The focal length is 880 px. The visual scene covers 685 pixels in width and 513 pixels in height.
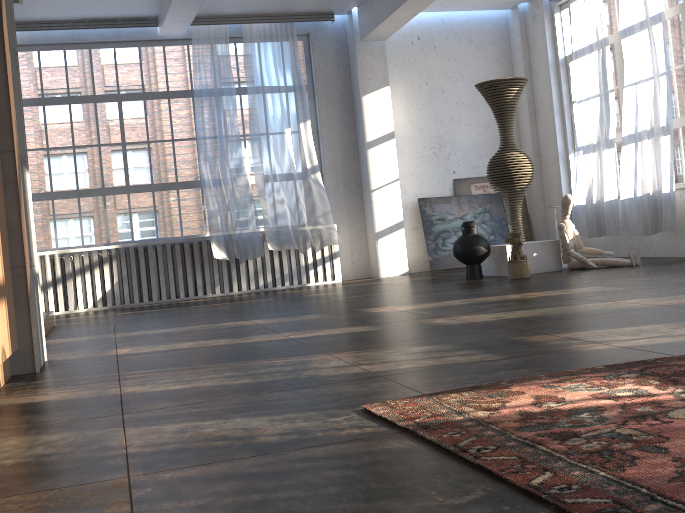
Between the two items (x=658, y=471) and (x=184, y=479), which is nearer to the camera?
(x=658, y=471)

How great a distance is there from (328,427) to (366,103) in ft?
34.0

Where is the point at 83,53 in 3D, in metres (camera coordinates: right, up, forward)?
(-3.62, 2.84, 12.22)

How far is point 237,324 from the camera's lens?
7.34m

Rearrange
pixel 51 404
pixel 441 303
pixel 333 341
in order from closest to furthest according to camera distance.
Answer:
pixel 51 404
pixel 333 341
pixel 441 303

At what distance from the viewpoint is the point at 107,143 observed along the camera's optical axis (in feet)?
40.3

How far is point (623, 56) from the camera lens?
11.2 metres

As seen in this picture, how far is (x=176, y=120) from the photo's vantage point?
12537 mm

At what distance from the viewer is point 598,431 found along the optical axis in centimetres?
242

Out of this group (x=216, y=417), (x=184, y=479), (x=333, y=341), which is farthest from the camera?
(x=333, y=341)

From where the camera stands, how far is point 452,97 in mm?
13656

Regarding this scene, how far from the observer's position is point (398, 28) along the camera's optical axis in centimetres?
1215

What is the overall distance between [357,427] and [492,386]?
621 millimetres

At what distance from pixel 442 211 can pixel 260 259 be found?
2940mm

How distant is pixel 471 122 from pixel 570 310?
8.32 meters

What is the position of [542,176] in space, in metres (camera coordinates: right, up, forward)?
(3.09, 1.24, 13.60)

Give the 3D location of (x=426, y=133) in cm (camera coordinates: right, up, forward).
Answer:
(130, 190, 1354)

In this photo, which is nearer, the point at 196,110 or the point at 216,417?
the point at 216,417

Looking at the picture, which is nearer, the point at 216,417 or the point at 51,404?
the point at 216,417

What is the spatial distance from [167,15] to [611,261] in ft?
20.0

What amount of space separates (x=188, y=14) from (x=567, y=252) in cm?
545

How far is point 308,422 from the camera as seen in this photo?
10.0ft

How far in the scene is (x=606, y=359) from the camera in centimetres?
372
